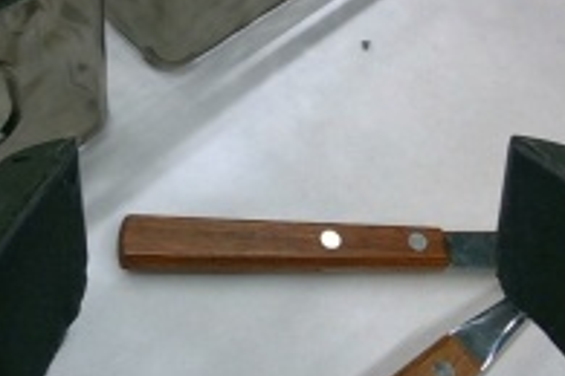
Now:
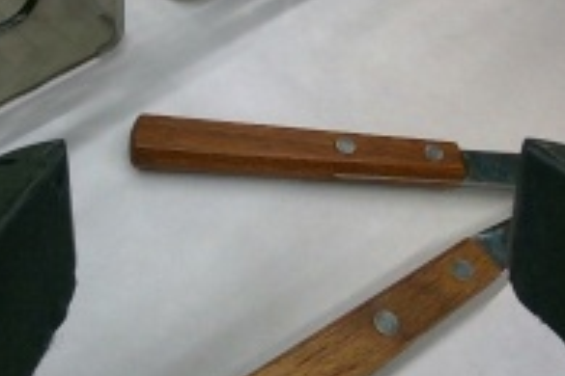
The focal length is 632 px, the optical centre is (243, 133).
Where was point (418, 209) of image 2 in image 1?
[403, 295]
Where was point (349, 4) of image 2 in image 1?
[334, 64]
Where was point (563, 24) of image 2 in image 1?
[549, 73]
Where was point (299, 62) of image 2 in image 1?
[285, 135]
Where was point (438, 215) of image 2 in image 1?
[422, 300]
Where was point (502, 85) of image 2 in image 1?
[487, 148]
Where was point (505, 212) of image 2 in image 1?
[487, 292]
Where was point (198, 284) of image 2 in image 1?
out of view
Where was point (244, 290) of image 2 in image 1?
out of view
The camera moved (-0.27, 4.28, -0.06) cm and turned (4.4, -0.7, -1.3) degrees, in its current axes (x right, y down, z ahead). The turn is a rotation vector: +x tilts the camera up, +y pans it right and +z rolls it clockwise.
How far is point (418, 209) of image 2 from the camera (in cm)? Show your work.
Same point in image 1: (403, 295)
Lens distortion: small
Without the rotation = (403, 295) rotated by (-4.4, 0.7, 1.3) degrees = (411, 352)
Shift in y = 352 - 209 = 143 px
Pixels from centre = 352 - 133 = 219 px
Depth = (focal length * move down - pixels from centre * move ahead) / shift = (632 * 4.28 - 219 * (-0.06)) / 143 = (2704.96 - (-13.14)) / 143 = 2718.1 / 143 = 19.0 cm
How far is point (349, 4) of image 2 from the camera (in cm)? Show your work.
Same point in image 1: (334, 64)
Lens distortion: small
Without the rotation = (334, 64) rotated by (-4.4, 0.7, 1.3) degrees = (342, 115)
Shift in y = 115 - 4 = 111 px
Pixels from centre = 115 - 133 = -18 px
Depth = (focal length * move down - pixels from centre * move ahead) / shift = (632 * 4.28 - (-18) * (-0.06)) / 111 = (2704.96 - 1.08) / 111 = 2703.88 / 111 = 24.4 cm
